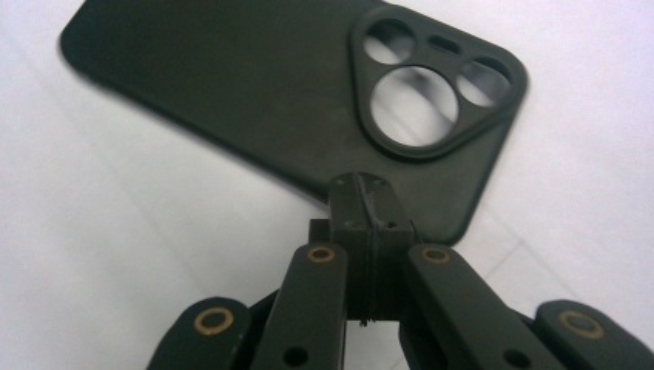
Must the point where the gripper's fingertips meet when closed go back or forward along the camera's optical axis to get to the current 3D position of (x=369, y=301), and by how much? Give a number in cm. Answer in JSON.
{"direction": "back", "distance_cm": 3.5}

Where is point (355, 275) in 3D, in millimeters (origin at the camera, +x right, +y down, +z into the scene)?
(7, 21, 77)

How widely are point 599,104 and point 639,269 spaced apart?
0.060 meters

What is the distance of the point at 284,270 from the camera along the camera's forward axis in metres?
0.116

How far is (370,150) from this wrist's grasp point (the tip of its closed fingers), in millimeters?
21

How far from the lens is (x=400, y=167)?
11.9 centimetres

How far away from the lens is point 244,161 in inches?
4.91

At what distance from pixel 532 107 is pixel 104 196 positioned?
164 mm

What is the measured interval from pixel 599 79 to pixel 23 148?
0.222 meters

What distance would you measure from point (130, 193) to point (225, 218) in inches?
1.48

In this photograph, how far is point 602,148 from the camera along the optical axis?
0.122 meters

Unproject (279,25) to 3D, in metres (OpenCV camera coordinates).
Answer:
(-0.018, -0.063, 0.132)

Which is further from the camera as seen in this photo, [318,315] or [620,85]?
[620,85]

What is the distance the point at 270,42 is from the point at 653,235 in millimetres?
154

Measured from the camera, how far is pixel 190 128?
125 mm

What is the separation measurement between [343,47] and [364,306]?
0.317 ft

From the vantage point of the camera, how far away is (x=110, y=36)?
0.433 ft

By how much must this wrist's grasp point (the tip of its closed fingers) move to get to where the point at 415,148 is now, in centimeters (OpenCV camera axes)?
(2.3, -1.9, 0.6)

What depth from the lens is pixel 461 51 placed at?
126 millimetres

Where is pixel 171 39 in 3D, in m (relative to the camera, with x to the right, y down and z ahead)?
(-0.061, -0.057, 0.131)

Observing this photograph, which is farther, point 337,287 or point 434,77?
point 434,77

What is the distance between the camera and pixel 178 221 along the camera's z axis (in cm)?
12.1

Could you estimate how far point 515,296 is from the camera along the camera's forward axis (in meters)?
0.112

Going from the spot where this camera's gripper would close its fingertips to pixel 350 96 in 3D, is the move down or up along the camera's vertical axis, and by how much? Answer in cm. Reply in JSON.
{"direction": "up", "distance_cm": 4.0}

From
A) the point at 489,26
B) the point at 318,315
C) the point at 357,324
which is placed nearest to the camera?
the point at 318,315

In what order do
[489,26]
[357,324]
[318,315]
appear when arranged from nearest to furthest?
[318,315]
[357,324]
[489,26]
